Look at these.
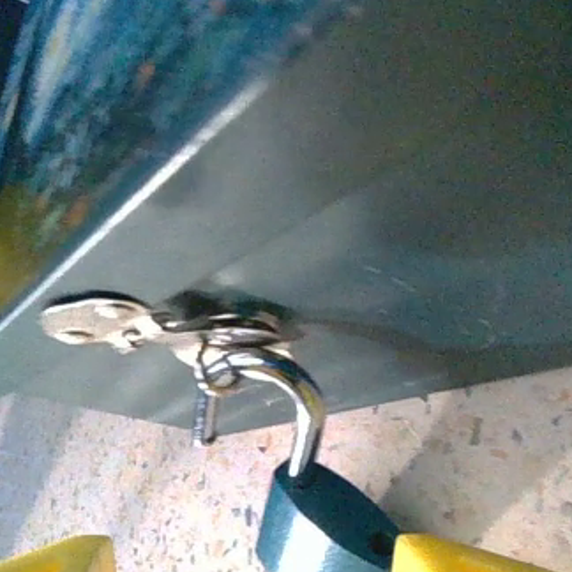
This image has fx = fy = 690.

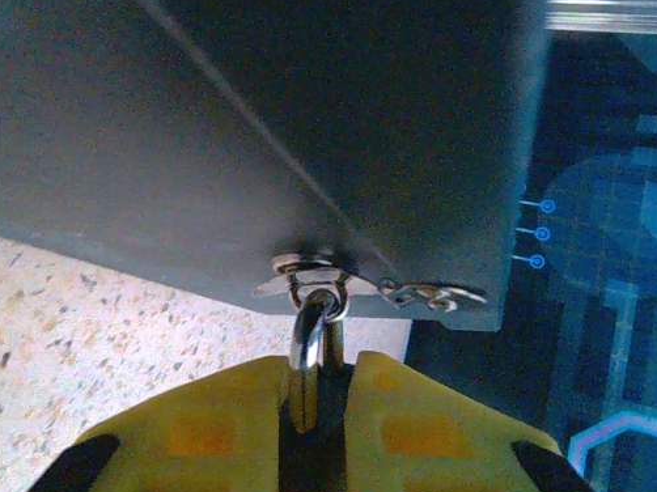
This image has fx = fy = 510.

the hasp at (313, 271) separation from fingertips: 21 mm
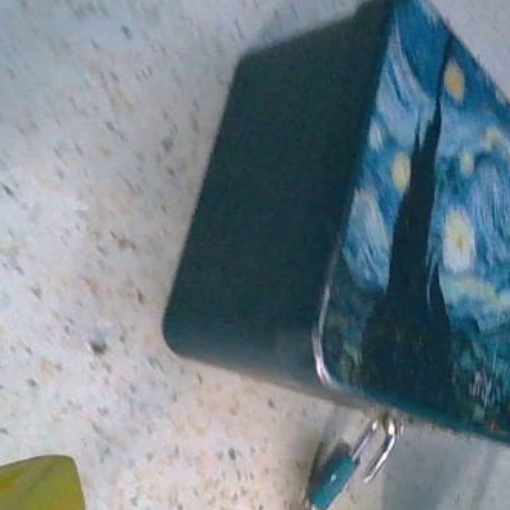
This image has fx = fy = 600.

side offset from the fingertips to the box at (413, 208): right 35 mm
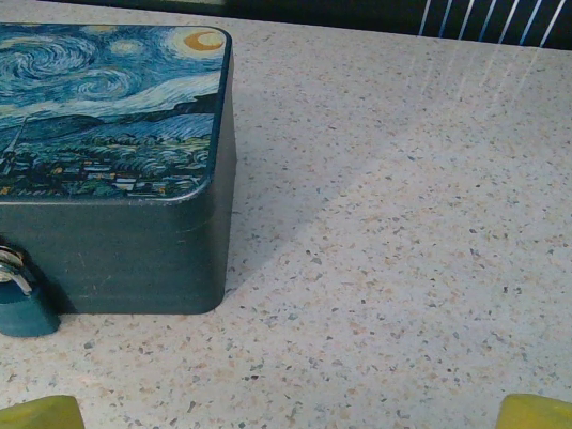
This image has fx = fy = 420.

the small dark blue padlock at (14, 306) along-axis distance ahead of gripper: 72 mm
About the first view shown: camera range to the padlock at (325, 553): 112 mm
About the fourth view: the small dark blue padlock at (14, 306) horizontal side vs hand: left
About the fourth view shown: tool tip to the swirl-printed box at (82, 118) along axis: 101 mm
